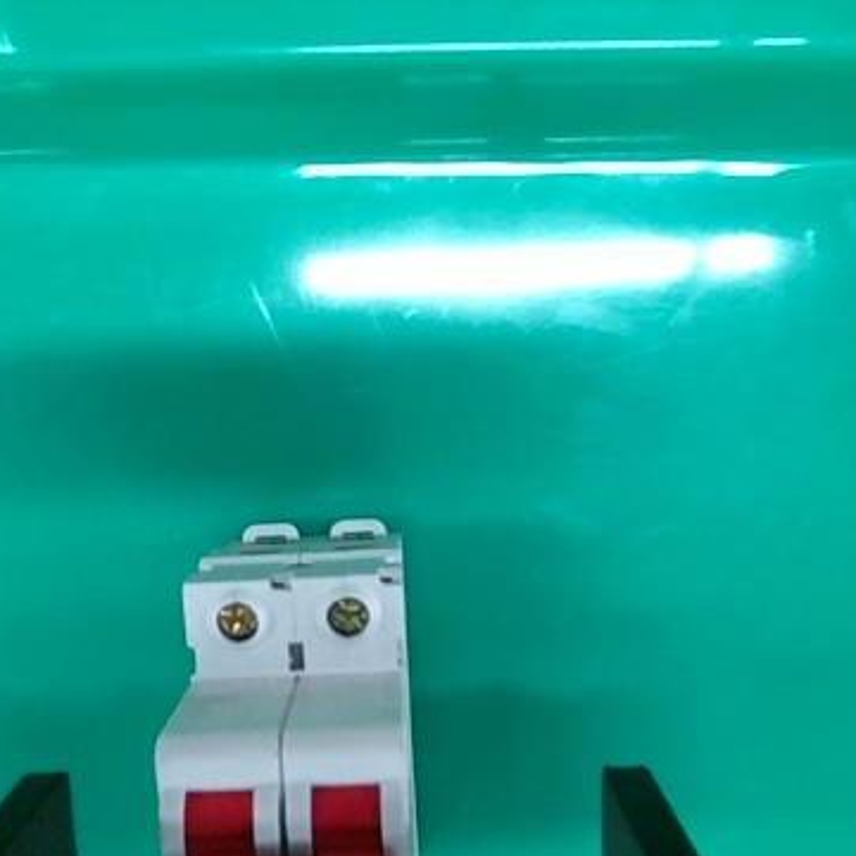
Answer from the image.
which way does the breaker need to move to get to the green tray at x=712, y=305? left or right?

right

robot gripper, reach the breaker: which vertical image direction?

up

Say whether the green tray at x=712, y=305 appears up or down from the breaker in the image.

up

